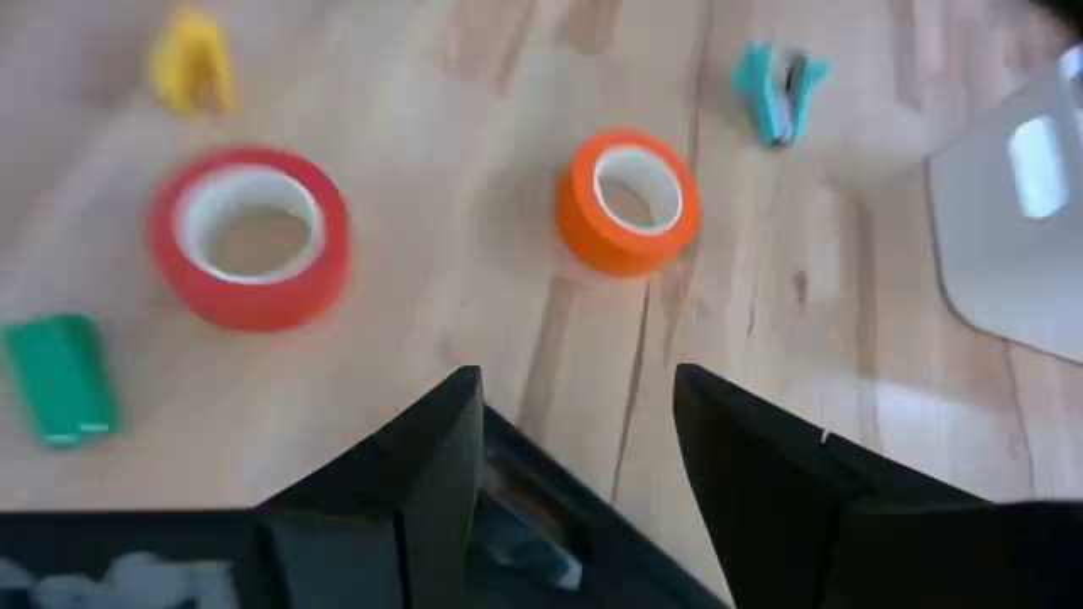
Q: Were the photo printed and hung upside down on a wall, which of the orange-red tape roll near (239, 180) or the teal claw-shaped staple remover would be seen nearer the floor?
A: the teal claw-shaped staple remover
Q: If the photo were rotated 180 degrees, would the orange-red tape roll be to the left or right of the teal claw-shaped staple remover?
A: right
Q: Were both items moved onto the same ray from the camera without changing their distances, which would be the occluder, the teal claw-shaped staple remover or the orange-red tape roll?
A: the orange-red tape roll
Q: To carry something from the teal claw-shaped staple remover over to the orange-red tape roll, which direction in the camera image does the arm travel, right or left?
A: left
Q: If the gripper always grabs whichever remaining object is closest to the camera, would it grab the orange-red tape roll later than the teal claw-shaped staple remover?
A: no
